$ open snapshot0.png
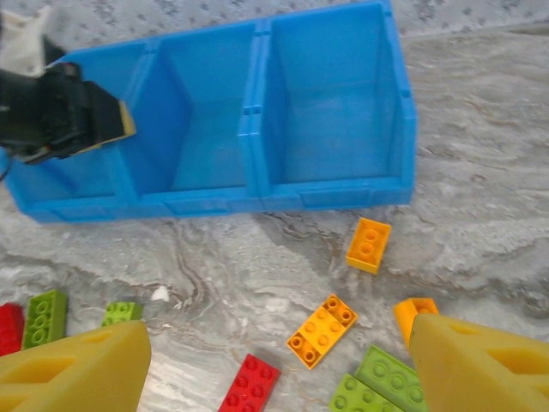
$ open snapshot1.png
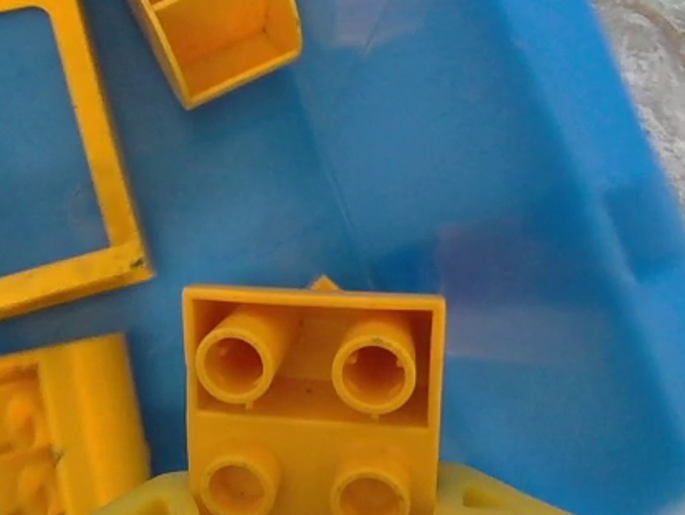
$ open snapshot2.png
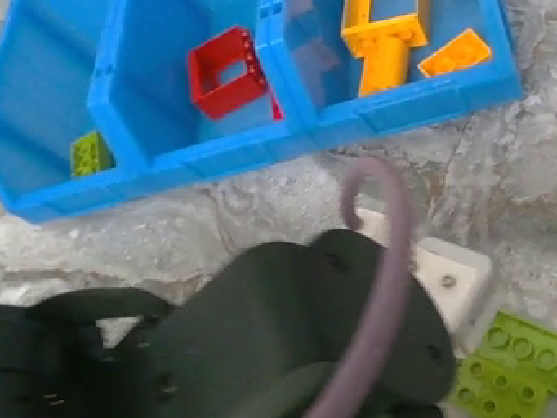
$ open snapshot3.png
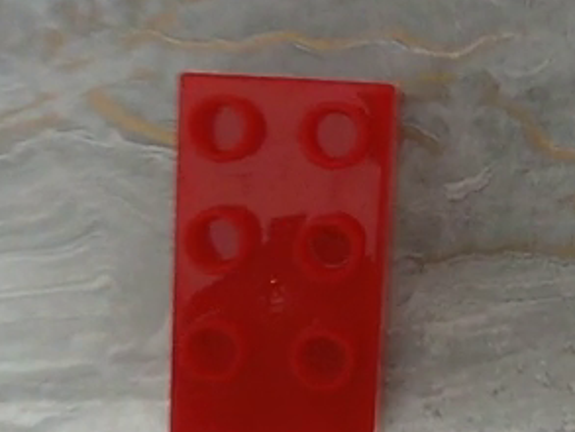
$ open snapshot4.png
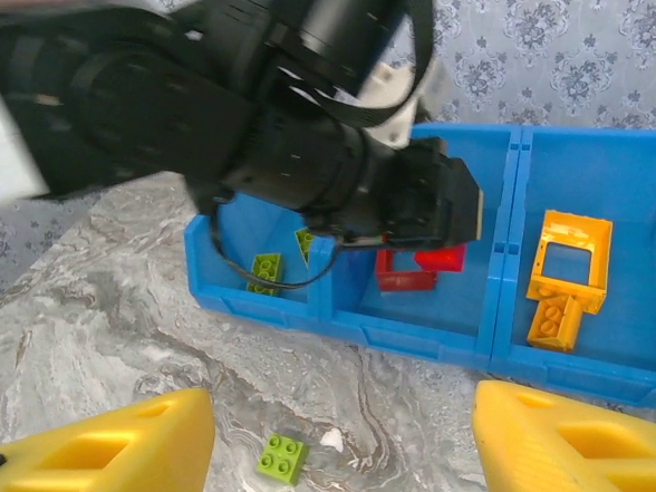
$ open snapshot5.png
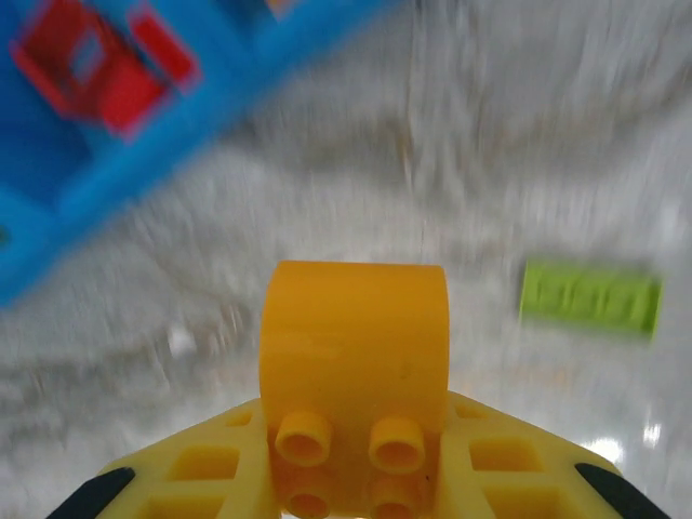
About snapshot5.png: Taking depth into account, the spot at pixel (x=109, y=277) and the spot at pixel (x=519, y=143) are 292 millimeters apart.
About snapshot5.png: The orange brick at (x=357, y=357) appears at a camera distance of 70 millimeters.
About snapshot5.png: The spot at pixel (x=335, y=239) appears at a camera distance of 263 millimeters.
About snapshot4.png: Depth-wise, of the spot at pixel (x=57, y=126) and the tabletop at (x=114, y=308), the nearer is the spot at pixel (x=57, y=126).
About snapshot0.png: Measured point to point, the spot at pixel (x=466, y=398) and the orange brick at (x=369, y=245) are 268 millimeters apart.
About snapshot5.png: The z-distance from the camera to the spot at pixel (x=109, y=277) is 309 millimeters.
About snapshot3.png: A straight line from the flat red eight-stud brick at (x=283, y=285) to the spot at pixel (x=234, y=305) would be 8 millimeters long.
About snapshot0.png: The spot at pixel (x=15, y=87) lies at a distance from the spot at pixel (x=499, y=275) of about 441 millimeters.
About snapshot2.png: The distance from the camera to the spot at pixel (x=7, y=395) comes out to 168 millimeters.
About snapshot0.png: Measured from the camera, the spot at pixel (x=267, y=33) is 406 millimeters away.
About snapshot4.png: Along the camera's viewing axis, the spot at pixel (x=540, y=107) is 543 millimeters out.
